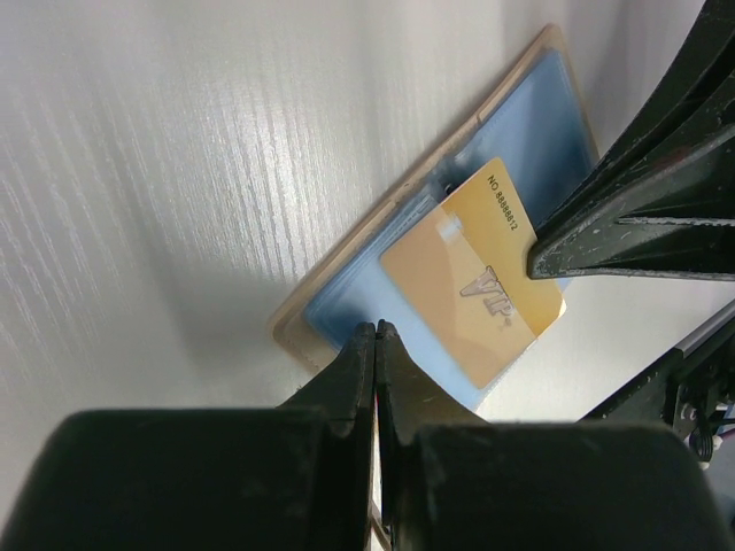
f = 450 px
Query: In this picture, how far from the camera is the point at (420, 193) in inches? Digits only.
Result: 6.0
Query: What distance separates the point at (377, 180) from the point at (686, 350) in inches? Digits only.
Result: 12.6
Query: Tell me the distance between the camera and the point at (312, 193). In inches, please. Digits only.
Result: 5.3
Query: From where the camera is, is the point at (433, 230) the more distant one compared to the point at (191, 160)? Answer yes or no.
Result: yes
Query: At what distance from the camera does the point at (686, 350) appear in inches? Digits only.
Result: 13.4
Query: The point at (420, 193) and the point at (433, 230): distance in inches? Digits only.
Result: 0.5
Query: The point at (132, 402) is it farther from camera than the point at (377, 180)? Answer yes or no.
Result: no
